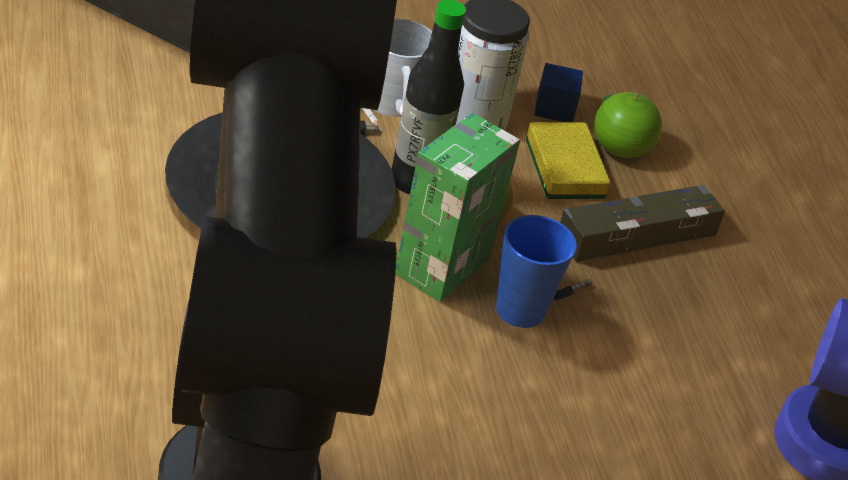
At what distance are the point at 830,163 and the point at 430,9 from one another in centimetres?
54.1

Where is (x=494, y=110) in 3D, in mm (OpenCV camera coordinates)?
(81, -149, 1786)

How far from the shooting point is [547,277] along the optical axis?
153.5 centimetres

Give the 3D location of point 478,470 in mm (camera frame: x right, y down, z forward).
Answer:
(51, 215, 1442)

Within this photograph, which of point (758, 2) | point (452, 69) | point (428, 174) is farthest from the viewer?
point (758, 2)

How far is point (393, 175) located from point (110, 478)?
1.668ft

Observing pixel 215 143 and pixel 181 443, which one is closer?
pixel 181 443

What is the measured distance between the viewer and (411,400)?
1.494m

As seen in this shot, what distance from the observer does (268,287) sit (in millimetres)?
901

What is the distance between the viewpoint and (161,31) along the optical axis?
72.77 inches

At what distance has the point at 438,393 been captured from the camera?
4.942 ft

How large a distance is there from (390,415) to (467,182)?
0.235 m

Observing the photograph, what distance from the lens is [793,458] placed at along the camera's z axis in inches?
59.05

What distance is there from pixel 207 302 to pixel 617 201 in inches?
34.84

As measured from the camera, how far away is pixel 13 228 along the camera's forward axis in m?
1.582

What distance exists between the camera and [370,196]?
5.545ft

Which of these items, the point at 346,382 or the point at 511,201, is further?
the point at 511,201
